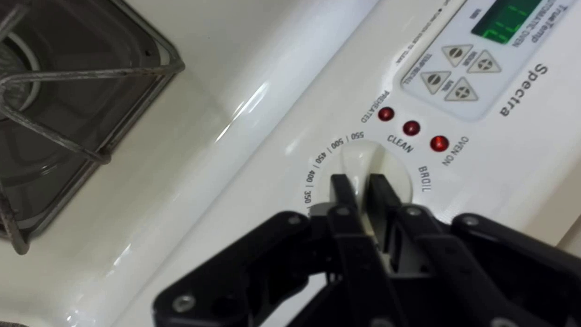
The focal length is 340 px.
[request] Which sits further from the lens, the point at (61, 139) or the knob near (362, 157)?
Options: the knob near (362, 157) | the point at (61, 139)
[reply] the point at (61, 139)
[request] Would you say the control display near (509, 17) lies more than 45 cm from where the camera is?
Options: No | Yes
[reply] No
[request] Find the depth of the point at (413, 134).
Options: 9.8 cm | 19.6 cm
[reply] 19.6 cm
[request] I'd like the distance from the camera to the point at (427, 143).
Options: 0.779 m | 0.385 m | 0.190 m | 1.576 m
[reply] 0.190 m
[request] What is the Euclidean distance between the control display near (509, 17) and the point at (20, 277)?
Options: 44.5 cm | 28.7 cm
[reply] 44.5 cm
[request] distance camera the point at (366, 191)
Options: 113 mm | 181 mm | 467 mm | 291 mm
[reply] 181 mm
